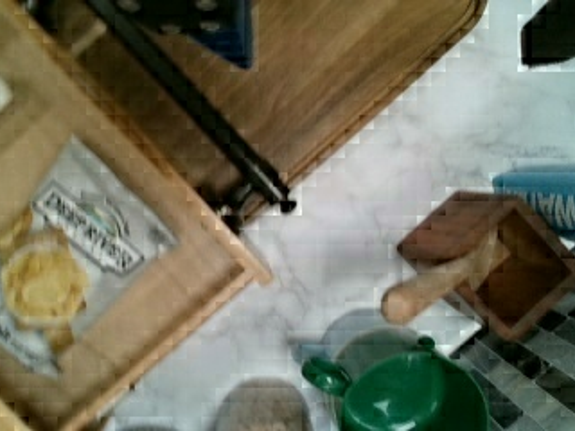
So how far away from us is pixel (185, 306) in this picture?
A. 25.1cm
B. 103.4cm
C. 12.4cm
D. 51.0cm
D

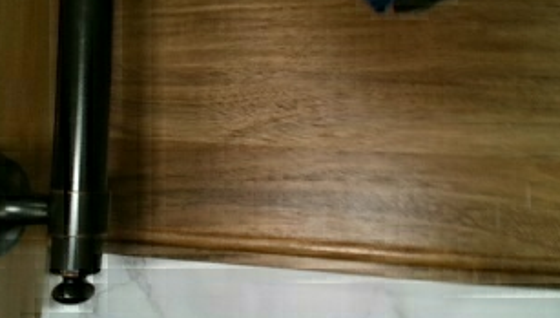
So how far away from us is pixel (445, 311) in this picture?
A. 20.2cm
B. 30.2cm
B

